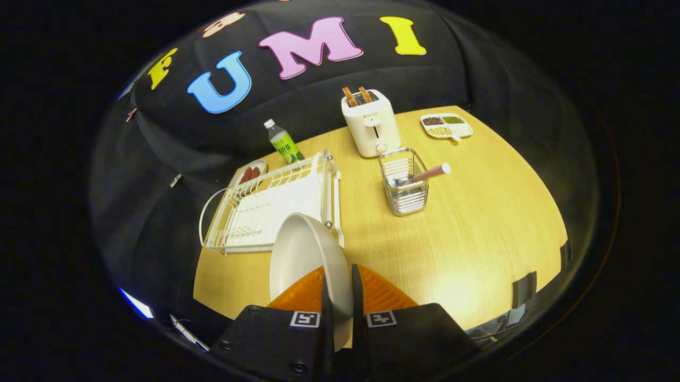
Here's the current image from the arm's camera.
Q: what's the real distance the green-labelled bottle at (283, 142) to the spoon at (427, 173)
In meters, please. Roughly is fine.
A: roughly 0.41 meters
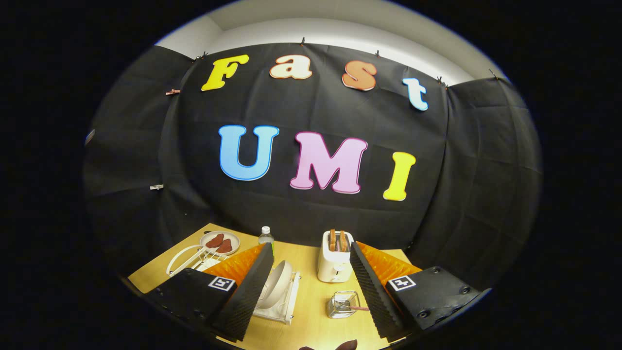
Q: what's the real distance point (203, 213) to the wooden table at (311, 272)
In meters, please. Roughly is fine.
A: roughly 0.74 meters
